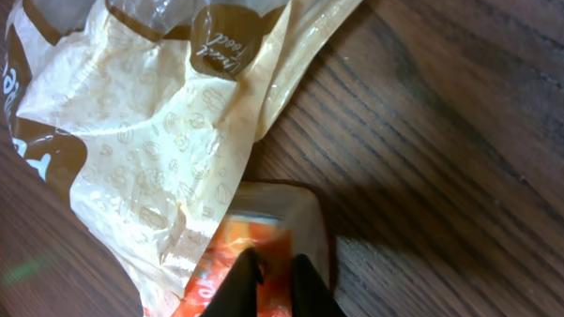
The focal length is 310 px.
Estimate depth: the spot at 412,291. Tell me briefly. Close to 0.100 m.
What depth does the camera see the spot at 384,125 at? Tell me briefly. It's 0.092 m away.
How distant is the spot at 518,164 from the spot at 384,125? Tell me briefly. Around 0.036 m, point to point.
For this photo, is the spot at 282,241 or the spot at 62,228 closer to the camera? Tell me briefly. the spot at 282,241
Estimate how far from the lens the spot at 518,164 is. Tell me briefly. I'd say 0.079 m.
